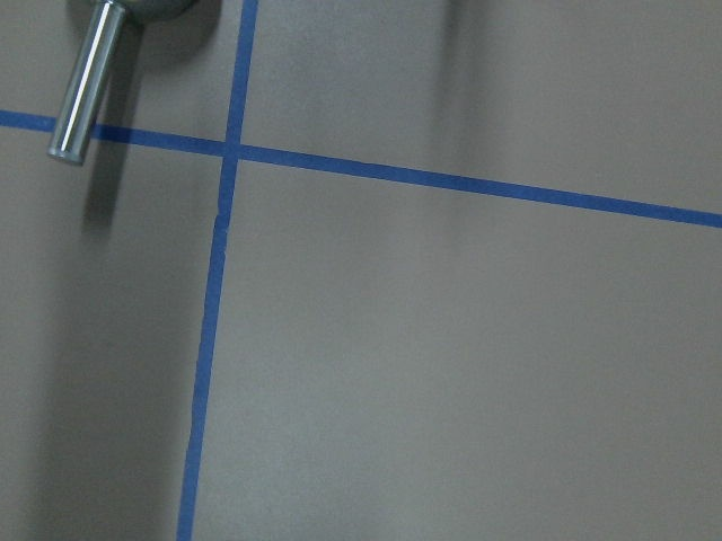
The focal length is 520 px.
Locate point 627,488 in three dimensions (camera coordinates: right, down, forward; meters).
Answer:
(0.199, 0.165, 0.390)

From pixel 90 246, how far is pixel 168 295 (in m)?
0.059

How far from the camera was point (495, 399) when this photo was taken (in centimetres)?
37.6

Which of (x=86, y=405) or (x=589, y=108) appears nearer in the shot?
(x=86, y=405)

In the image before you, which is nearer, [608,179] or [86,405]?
[86,405]

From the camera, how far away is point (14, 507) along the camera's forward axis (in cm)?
34.0

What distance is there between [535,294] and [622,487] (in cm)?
16.1

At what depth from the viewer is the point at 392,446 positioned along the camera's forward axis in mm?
368

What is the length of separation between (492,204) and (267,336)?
0.183 m

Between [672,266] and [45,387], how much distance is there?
449 millimetres

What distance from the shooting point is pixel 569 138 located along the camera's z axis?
0.378 meters

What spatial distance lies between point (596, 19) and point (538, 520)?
36.8 centimetres

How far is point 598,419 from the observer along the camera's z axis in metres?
0.386

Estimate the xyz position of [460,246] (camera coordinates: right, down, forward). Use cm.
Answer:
(7.0, -1.6, 37.0)

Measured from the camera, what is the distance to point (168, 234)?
347 millimetres

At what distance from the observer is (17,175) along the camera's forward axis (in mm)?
335

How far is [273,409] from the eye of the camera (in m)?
0.358

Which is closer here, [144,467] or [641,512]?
[144,467]

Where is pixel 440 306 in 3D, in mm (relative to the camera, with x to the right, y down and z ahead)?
(55, 26, 370)

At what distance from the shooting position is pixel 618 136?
1.253ft

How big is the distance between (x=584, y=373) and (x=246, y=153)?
0.947ft
